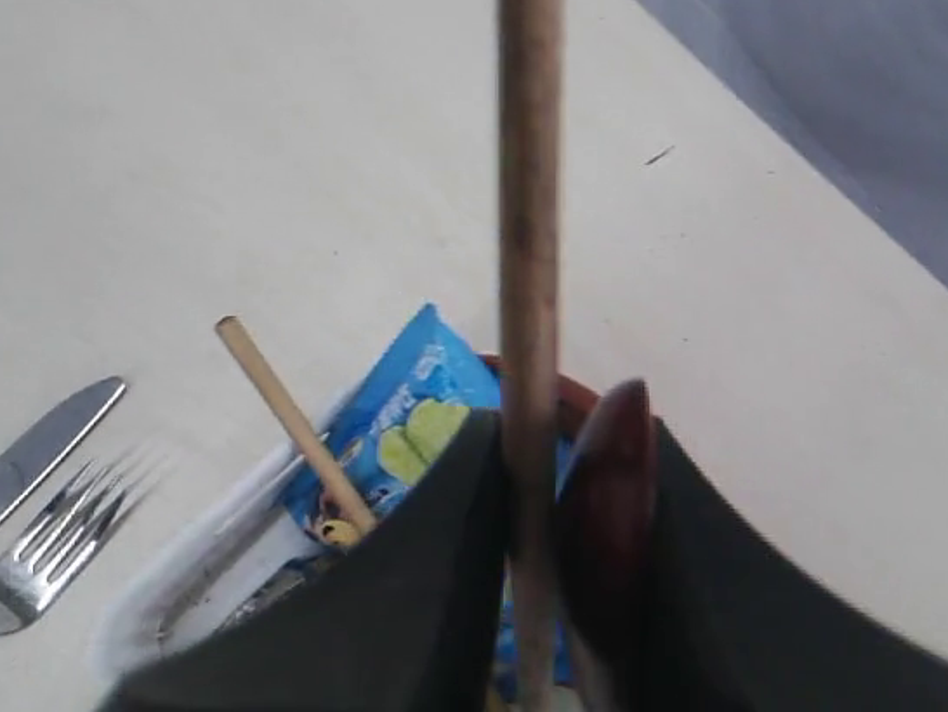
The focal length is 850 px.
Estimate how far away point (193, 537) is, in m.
0.34
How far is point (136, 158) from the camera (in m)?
0.38
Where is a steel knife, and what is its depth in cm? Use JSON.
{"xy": [23, 468], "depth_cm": 32.9}
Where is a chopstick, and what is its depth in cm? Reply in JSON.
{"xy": [231, 330], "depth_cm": 26.9}
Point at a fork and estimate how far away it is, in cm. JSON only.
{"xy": [58, 546], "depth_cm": 32.3}
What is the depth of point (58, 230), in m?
0.36
